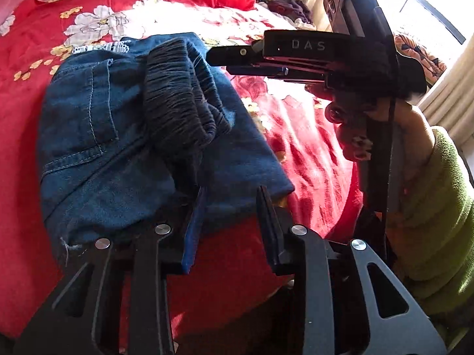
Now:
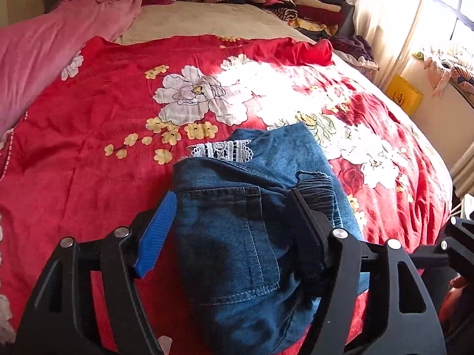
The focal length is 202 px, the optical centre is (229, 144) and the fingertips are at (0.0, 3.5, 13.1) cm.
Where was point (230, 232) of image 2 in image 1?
[73, 96]
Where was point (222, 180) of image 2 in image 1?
[86, 63]
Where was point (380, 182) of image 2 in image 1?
[290, 95]
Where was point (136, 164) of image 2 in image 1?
[35, 80]
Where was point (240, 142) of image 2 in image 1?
[119, 42]
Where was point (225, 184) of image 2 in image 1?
[86, 64]
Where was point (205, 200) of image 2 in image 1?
[63, 77]
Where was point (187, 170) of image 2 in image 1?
[62, 65]
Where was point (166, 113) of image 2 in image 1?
[70, 41]
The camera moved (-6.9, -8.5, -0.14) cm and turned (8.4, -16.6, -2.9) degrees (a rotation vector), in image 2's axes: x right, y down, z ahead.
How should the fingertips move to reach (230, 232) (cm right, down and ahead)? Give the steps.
Same point in image 1: (73, 96)
Lens distortion: too large to triangulate
Depth ~ 14.0 cm
Right of the camera ~ 0.1 cm
Down from the camera ~ 6.6 cm
Offset = (right, down, depth) - fingertips = (0.1, 6.6, 14.0) - (0.0, 3.5, 13.1) = (0.1, 3.1, 0.9) cm
Between the fingers? no
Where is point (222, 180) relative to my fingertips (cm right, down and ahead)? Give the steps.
Same point in image 1: (86, 63)
Lens distortion: too large to triangulate
Depth ~ 17.7 cm
Right of the camera = (x - centre x) * depth / focal length = (222 - 229) * 17.7 / 202 = -0.6 cm
Down from the camera = (y - centre y) * depth / focal length = (180 - 144) * 17.7 / 202 = 3.2 cm
Offset = (right, down, depth) - fingertips = (-0.6, 3.2, 17.7) - (0.0, 3.5, 13.1) = (-0.6, -0.3, 4.6) cm
Between the fingers? no
